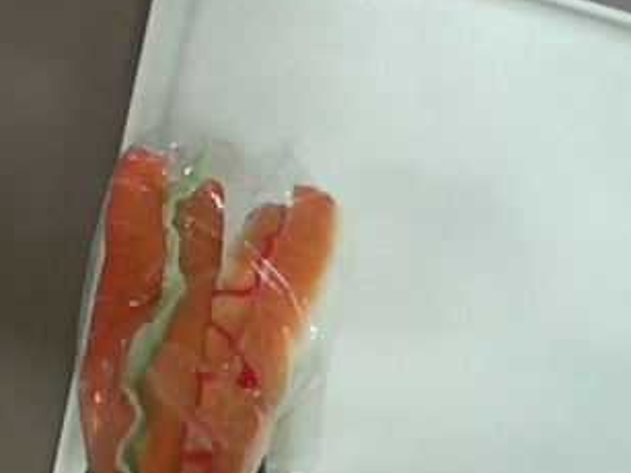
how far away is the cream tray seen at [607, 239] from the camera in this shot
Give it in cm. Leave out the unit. 28.0
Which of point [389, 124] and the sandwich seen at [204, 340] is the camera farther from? point [389, 124]
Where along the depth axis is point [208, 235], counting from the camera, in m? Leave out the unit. 0.180
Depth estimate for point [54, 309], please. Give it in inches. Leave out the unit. 11.7
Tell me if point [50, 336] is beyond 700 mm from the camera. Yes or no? No
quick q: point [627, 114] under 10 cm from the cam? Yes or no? No
